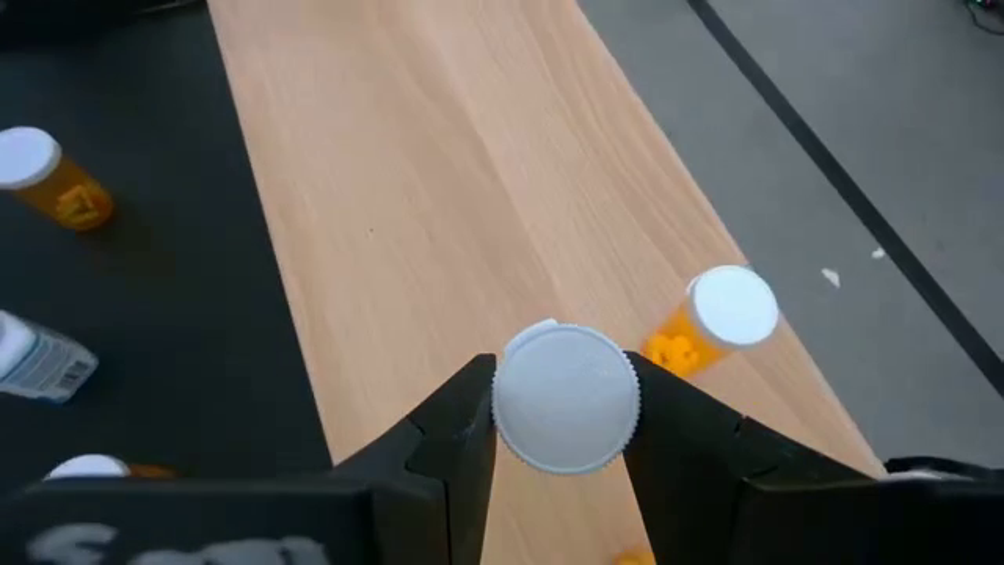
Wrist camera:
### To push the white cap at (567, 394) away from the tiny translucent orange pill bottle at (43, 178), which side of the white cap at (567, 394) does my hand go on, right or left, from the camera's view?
left

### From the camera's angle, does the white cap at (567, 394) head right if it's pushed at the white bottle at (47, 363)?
no

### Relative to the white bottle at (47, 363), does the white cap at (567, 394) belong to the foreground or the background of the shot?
the foreground

